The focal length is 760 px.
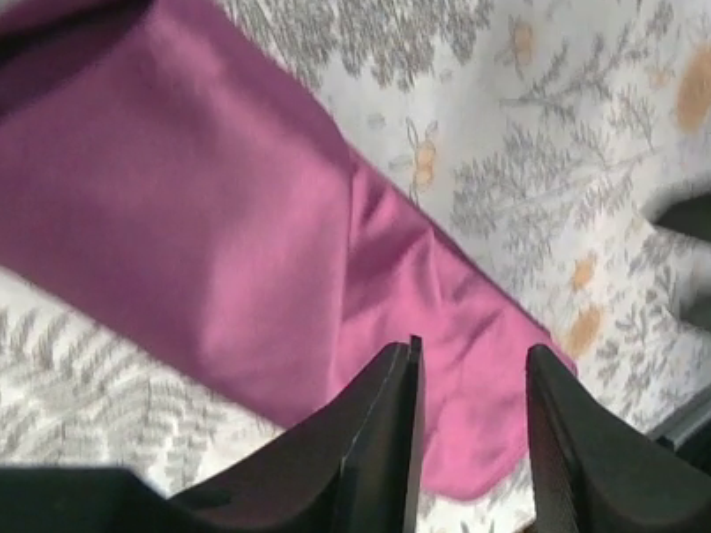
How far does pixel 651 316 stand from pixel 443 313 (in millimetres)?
212

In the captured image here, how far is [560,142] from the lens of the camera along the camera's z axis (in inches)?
12.40

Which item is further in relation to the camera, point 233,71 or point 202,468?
point 202,468

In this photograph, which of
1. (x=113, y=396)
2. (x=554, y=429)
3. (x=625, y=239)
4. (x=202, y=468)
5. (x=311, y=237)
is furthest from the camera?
(x=625, y=239)

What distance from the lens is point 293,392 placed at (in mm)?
233

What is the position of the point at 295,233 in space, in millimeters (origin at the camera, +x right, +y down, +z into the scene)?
(-14, -8, 194)

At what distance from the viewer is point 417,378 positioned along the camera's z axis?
12.7 cm

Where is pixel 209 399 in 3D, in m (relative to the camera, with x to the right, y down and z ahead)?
(-0.044, 0.041, 0.245)

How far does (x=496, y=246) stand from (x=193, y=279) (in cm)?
16.3

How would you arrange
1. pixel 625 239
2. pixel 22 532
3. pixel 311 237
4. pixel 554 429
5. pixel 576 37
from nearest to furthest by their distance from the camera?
1. pixel 22 532
2. pixel 554 429
3. pixel 311 237
4. pixel 576 37
5. pixel 625 239

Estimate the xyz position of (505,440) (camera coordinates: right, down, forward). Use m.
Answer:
(0.066, 0.076, 0.325)

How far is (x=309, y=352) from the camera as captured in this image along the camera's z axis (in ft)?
0.735

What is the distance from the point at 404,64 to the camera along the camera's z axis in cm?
24.7

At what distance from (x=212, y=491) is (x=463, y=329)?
0.216m

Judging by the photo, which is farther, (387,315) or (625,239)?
(625,239)

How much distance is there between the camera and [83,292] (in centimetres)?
17.8

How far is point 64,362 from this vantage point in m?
0.212

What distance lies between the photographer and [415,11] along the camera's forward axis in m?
0.242

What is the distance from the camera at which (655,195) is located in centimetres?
38.4

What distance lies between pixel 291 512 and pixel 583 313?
33.6 cm

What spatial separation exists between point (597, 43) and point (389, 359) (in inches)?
9.01

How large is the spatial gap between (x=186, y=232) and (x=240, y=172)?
0.018 m

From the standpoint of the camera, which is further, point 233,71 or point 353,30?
point 353,30
